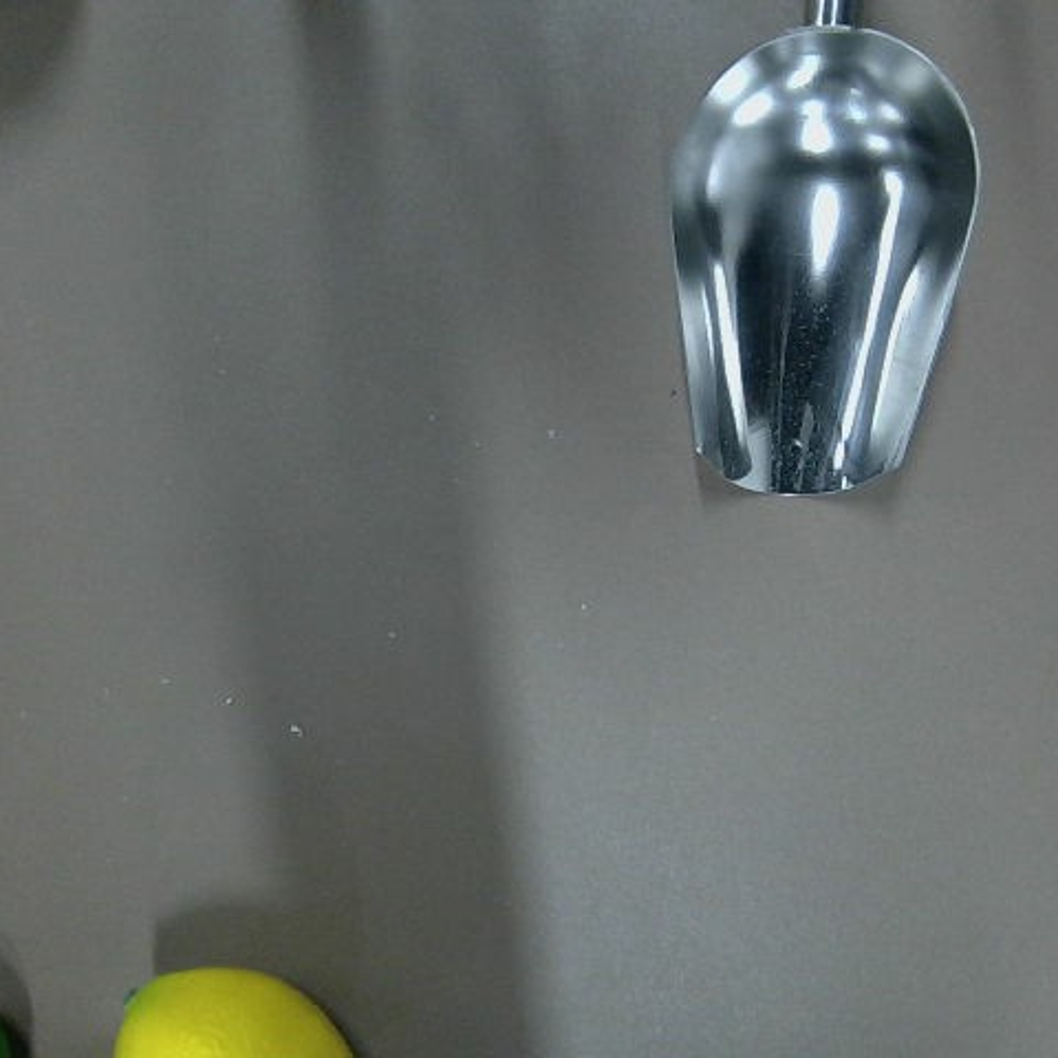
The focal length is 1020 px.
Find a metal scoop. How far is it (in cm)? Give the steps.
Position in the image: (825, 181)
Opposite edges: (675, 246), (964, 246)
Size in pixels = 964 - 675 = 289 px
True size ≈ 9.4 cm
Depth = focal length × true size / size in pixels = 1020 × 9.4 / 289 = 33.2 cm
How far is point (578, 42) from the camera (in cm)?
35.7
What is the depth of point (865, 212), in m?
0.33
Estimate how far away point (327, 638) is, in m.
0.37
